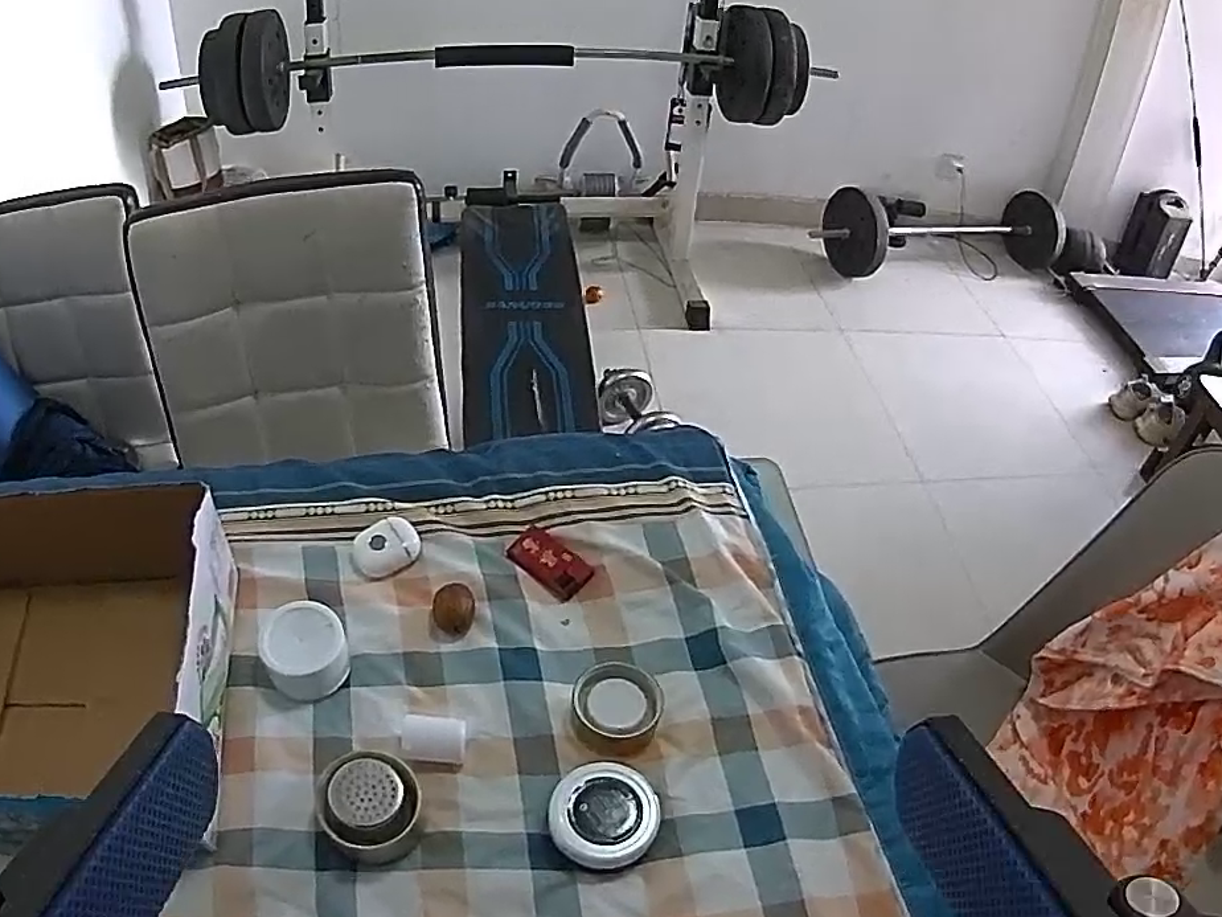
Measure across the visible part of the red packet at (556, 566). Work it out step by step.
Actual size ~ 7.0 cm
Edges: (517, 536), (584, 588)
Size in the image = sqrt((584 - 517)**2 + (588 - 536)**2) = 85 px
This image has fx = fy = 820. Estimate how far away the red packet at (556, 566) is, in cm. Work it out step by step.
Depth = focal length * actual size / size in the image = 820 * 7.0 / 85 = 67.5 cm
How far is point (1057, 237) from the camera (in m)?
2.33
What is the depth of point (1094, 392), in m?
2.04
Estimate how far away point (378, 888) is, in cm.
46.9
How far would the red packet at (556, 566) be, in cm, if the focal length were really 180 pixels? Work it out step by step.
Depth = focal length * actual size / size in the image = 180 * 7.0 / 85 = 14.8 cm
